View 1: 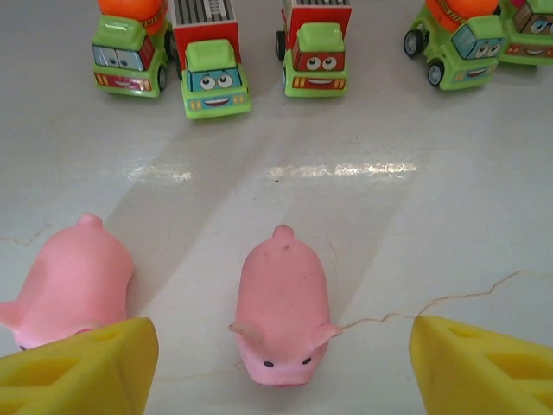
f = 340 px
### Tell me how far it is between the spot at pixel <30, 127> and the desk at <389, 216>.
6.5 inches

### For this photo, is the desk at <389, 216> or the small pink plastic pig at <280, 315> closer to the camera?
the small pink plastic pig

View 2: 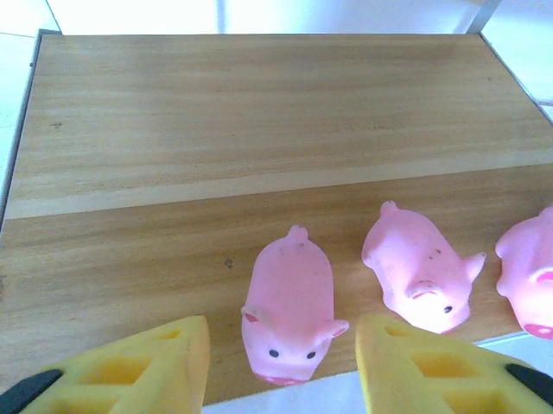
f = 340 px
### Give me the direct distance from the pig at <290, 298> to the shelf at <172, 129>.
4.1 inches

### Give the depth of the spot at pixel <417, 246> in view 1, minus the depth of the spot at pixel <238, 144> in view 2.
-1.1 inches

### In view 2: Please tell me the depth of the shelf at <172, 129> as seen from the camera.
6.5 inches

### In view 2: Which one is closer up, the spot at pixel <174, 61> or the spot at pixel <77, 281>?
the spot at pixel <77, 281>

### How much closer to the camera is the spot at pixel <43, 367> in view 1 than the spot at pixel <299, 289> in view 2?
1.4 inches

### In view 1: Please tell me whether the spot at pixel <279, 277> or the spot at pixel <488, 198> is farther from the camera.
the spot at pixel <488, 198>

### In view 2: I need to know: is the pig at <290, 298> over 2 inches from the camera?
yes

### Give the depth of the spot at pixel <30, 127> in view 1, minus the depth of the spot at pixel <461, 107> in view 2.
-2.0 inches

